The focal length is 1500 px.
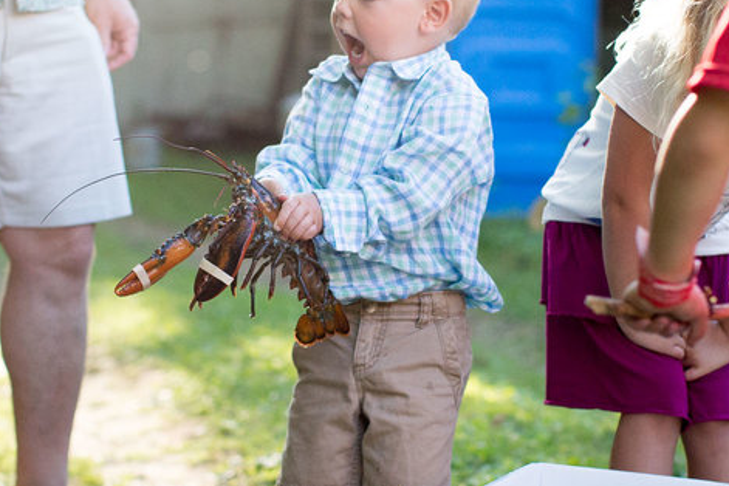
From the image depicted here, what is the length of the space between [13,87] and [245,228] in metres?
0.86

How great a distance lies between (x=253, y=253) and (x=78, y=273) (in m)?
0.76

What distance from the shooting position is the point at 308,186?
8.59ft

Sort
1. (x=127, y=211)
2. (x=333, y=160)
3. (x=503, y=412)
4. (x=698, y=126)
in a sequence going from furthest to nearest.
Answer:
(x=503, y=412) → (x=127, y=211) → (x=333, y=160) → (x=698, y=126)

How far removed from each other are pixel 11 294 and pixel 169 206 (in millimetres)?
7435

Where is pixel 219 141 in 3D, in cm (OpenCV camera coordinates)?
(-150, -105, 1542)

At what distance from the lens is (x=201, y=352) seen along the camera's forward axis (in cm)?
549

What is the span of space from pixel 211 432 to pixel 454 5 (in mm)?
2157

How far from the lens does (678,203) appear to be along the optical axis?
63.8 inches

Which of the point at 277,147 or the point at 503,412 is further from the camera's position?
the point at 503,412

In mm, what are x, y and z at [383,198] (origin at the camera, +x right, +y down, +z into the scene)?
(30, -73, 2457)

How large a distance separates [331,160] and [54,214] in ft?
2.19

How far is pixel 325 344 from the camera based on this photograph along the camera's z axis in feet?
8.55

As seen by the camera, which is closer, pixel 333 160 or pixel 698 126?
pixel 698 126

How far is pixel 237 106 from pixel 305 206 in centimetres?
1329

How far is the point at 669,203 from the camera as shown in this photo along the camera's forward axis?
163 centimetres

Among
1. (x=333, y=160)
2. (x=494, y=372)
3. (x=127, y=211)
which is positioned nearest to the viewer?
(x=333, y=160)

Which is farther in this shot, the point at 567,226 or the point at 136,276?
the point at 567,226

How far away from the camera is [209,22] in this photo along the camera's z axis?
15.8 metres

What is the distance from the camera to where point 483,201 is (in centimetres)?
265

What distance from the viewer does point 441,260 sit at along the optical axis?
8.46 feet

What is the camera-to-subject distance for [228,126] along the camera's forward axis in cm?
1560

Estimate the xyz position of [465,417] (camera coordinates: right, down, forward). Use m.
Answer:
(0.29, 0.50, 4.38)
